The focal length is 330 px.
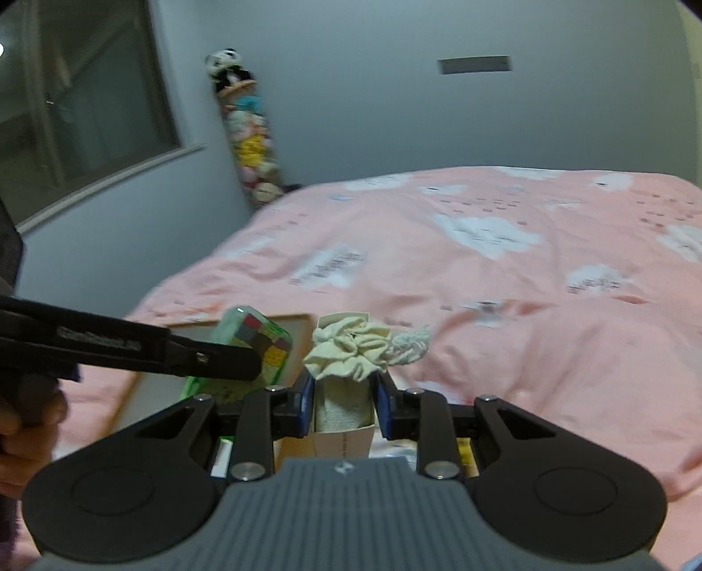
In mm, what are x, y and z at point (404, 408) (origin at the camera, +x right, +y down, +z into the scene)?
(17, 39, 100)

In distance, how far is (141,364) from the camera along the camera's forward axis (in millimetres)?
115

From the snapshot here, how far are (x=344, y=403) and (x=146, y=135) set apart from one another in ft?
6.627

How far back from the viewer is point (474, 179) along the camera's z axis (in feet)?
3.265

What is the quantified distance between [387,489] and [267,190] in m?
2.242

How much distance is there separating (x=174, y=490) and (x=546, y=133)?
2163 millimetres

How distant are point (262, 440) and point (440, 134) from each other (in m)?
2.039

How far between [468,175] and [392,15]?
130.8 cm

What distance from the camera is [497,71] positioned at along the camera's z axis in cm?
149.1

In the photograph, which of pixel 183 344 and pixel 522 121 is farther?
pixel 522 121

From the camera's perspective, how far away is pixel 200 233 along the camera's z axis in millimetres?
1798

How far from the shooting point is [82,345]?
3.60 inches

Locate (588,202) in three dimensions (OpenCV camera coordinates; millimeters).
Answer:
(656, -235, 724)

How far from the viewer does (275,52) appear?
5.701ft

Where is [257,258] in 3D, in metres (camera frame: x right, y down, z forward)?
(-0.219, -0.065, 0.754)

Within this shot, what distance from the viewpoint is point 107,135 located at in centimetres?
125.7

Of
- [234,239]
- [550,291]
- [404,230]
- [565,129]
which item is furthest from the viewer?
[565,129]

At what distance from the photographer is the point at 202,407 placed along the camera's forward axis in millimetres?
80

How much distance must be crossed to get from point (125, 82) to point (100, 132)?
0.364 m

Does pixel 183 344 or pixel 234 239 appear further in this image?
pixel 234 239

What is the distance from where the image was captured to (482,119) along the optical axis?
1.667 meters

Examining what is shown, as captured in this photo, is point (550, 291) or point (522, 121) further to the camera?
point (522, 121)

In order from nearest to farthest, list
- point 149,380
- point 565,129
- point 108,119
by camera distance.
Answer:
point 149,380 → point 108,119 → point 565,129
